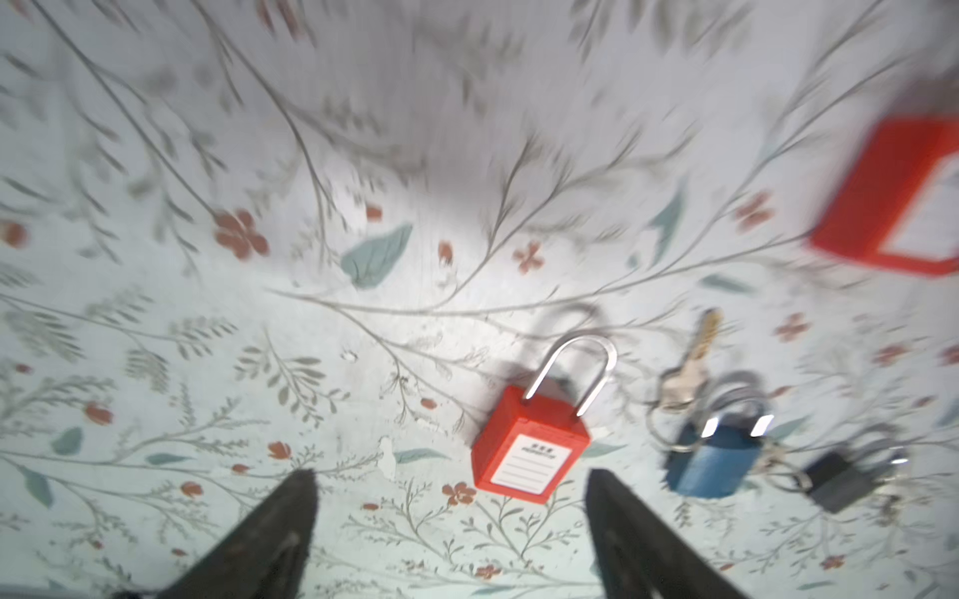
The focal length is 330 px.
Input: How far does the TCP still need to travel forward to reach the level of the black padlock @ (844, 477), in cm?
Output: Approximately 5.6 centimeters.
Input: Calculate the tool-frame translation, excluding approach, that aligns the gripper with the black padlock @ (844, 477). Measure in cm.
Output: Go 21.3 centimeters right and 7.4 centimeters down.
